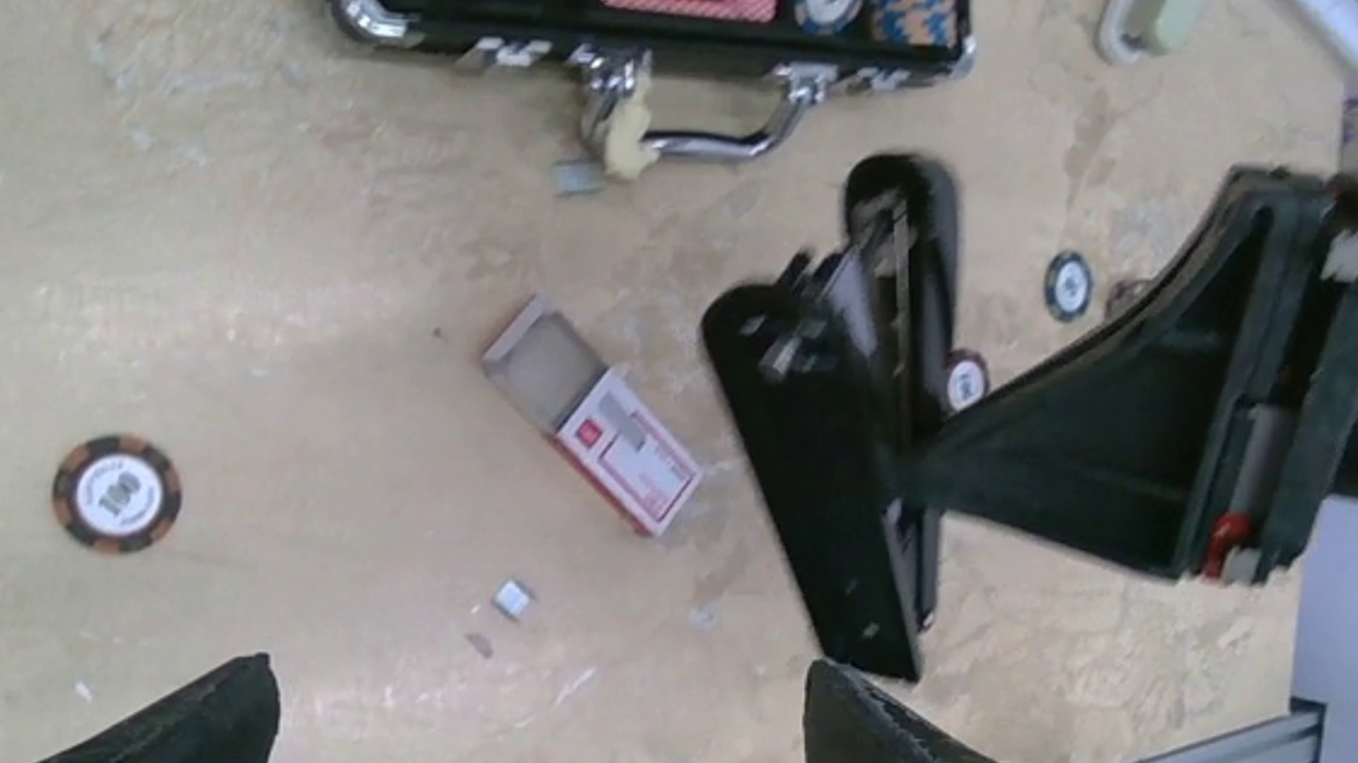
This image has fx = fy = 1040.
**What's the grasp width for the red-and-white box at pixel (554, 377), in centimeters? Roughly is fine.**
Approx. 4cm.

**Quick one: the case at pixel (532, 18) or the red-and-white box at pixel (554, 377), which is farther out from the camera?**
The red-and-white box.

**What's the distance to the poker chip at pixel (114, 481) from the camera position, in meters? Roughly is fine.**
Approx. 0.34m.

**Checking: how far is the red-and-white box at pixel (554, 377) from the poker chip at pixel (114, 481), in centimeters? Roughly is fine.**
Approx. 17cm.

